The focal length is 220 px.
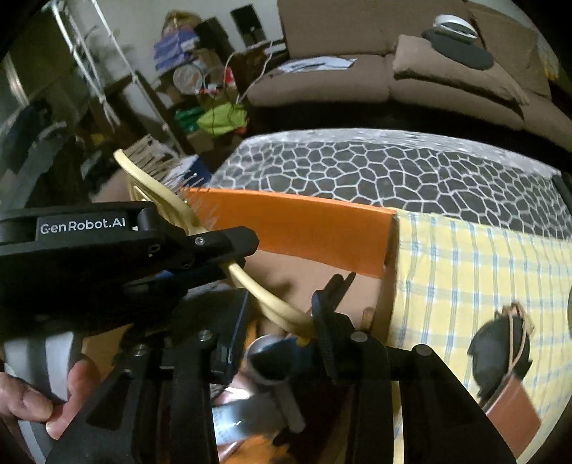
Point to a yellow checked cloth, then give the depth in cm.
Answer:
(464, 268), 17.5 cm

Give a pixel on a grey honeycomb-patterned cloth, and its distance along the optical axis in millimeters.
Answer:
(375, 171), 293 millimeters

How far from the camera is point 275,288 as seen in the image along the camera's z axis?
0.234 m

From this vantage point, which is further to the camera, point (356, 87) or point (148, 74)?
point (148, 74)

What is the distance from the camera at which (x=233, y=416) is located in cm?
12.2

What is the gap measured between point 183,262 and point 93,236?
5.6 cm

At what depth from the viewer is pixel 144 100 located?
3.508 feet

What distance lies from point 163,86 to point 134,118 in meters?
0.338

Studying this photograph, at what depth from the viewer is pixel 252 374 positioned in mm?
156

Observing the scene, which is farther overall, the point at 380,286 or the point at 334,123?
the point at 334,123

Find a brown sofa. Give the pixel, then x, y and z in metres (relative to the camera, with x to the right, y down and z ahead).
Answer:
(393, 71), at (0.415, -0.611, 0.560)

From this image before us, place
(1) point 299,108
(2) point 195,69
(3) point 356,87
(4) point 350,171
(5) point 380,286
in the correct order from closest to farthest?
1. (5) point 380,286
2. (4) point 350,171
3. (3) point 356,87
4. (1) point 299,108
5. (2) point 195,69

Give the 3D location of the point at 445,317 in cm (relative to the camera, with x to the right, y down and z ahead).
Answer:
(15.9, 7.8, 15.9)

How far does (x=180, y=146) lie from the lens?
1046 millimetres

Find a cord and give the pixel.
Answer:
(511, 339)

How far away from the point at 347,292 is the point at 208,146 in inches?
56.99

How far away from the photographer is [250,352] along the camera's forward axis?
0.541 feet

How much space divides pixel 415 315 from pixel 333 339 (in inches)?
5.80

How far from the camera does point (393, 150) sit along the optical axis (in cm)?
30.9

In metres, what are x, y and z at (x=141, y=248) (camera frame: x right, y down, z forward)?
(-0.059, 0.005, 0.081)

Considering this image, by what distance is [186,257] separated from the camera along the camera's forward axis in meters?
0.108
